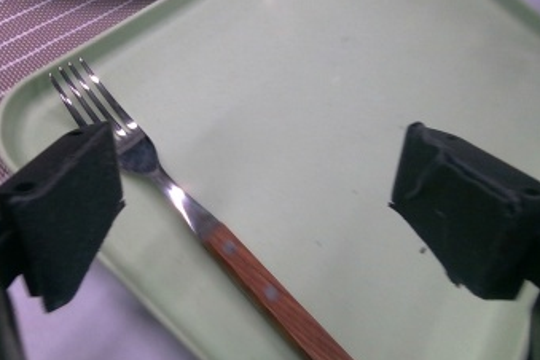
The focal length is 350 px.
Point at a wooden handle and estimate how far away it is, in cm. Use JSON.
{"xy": [300, 328], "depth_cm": 15.0}
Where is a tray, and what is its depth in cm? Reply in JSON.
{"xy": [274, 80], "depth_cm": 21.1}
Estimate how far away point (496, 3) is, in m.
0.302
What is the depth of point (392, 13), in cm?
26.4
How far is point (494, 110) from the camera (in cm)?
25.1
